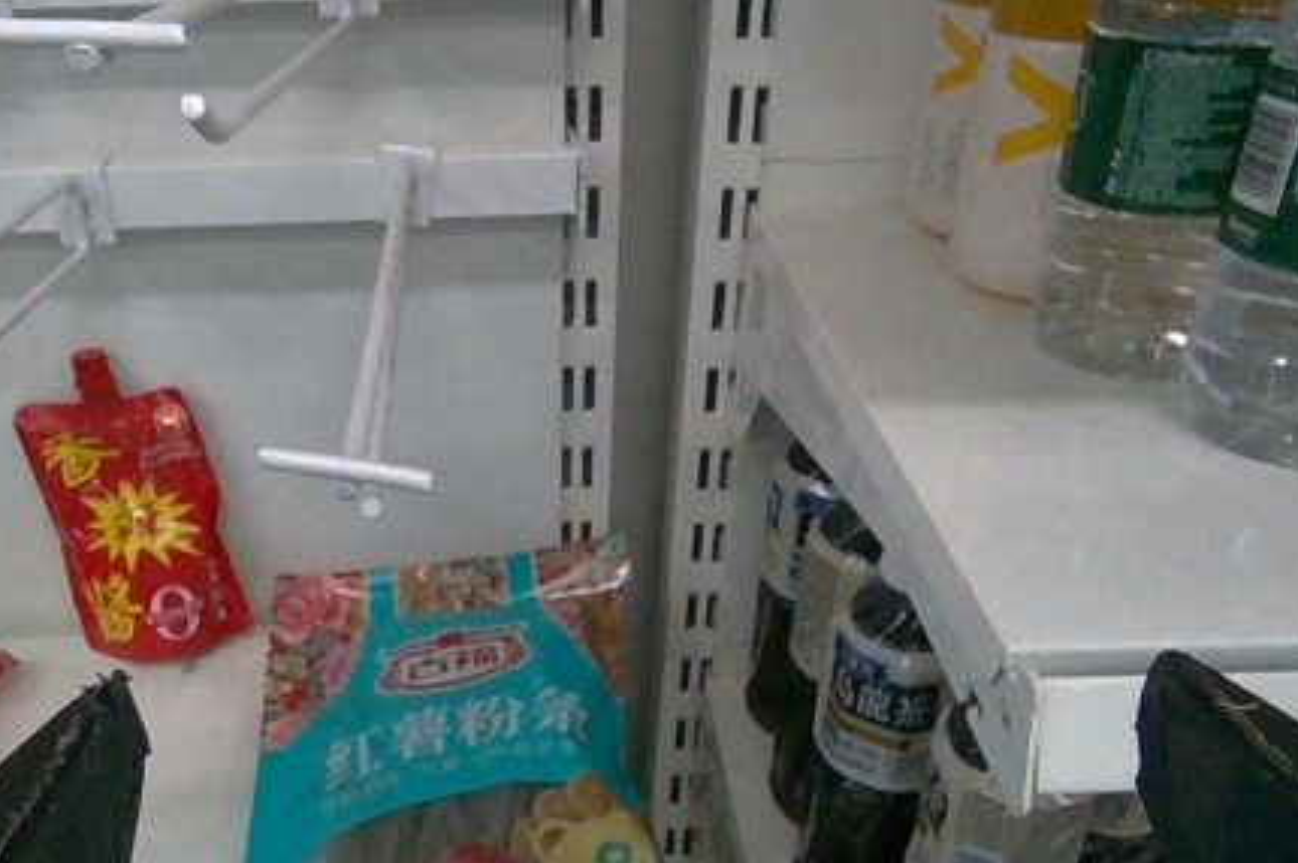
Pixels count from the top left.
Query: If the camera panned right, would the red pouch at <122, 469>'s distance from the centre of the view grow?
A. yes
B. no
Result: A
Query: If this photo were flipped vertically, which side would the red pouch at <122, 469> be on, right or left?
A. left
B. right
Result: A
